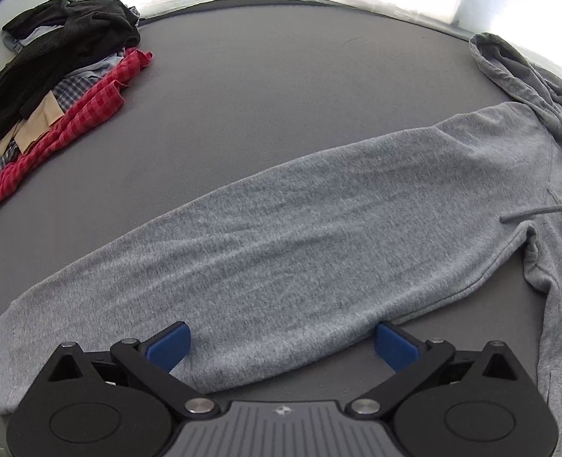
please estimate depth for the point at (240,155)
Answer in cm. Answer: 20.8
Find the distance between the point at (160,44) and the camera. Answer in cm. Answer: 36.0
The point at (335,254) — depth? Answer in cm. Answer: 16.4
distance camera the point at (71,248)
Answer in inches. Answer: 7.2
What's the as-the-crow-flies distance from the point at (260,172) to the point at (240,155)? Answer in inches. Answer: 1.1
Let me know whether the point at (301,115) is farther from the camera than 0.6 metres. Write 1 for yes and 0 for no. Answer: 0
